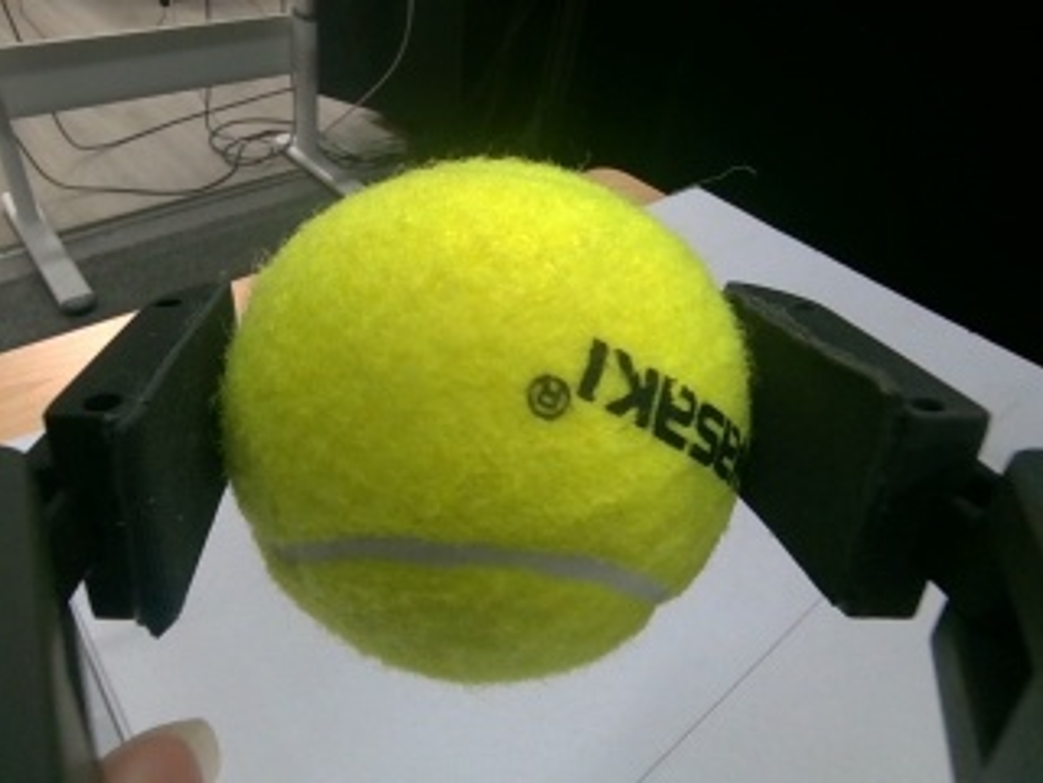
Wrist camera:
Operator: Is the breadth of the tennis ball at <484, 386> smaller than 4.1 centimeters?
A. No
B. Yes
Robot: A
